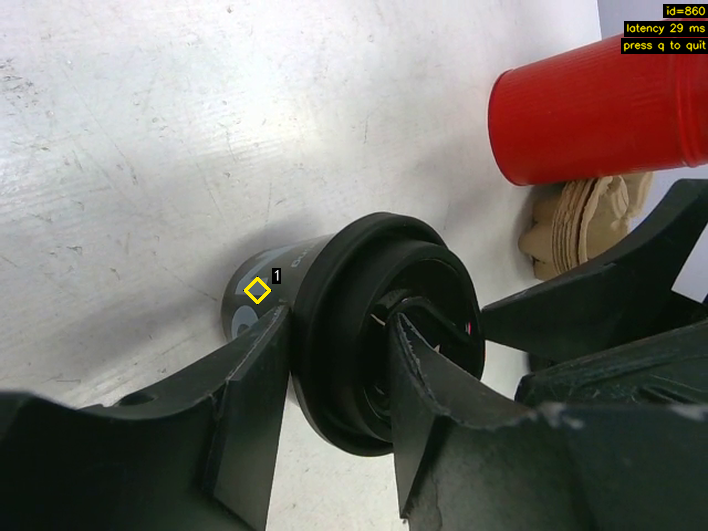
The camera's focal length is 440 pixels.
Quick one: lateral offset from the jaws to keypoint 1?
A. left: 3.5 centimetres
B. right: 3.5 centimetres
A
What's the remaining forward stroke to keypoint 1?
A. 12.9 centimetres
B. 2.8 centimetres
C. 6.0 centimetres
B
